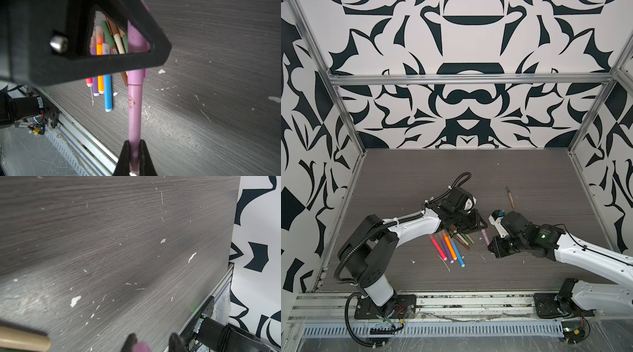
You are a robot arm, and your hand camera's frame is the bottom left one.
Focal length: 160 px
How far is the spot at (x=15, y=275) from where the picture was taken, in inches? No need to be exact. 5 in
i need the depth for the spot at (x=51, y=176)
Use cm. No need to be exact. 11 cm
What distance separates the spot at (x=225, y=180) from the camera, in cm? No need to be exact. 34 cm
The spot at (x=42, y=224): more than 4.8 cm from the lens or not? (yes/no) yes
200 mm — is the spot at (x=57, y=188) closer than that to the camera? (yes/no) yes
